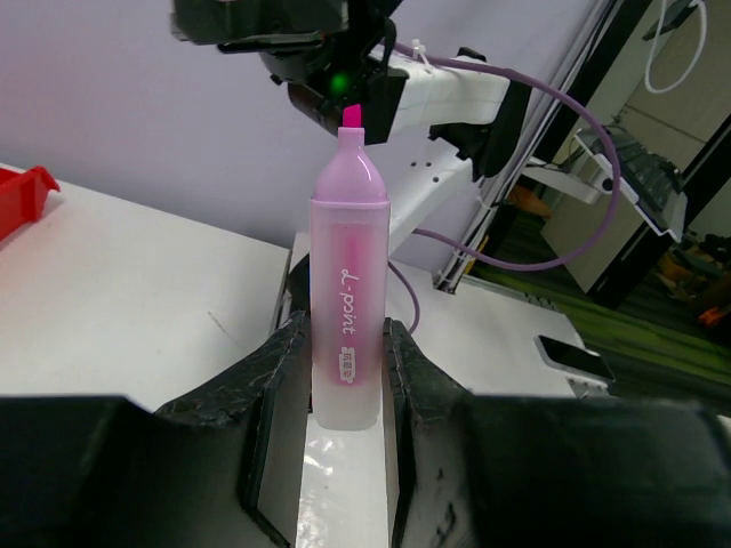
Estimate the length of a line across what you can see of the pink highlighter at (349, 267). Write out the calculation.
True size ≈ 2.2 cm
Opposite edges: (311, 267), (386, 267)
Size in pixels = 386 - 311 = 75 px
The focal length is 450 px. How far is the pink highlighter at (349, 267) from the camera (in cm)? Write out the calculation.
Distance = focal length × true size / size in pixels = 450 × 2.2 / 75 = 13.2 cm
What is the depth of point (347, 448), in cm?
50.0
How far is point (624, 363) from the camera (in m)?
2.629
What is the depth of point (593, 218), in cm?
335.7
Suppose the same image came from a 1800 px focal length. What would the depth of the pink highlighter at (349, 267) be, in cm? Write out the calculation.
Distance = focal length × true size / size in pixels = 1800 × 2.2 / 75 = 52.8 cm
